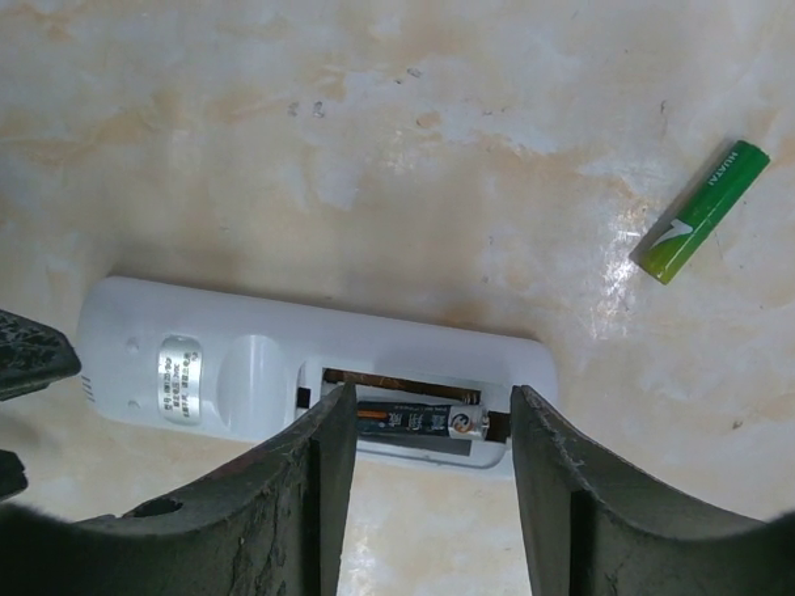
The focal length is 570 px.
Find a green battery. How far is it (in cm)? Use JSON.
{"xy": [731, 177], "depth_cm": 15.2}
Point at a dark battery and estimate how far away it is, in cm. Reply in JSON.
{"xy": [384, 418], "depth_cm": 16.3}
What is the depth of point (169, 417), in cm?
16.4
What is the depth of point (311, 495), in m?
0.094
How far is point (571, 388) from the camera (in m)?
0.181
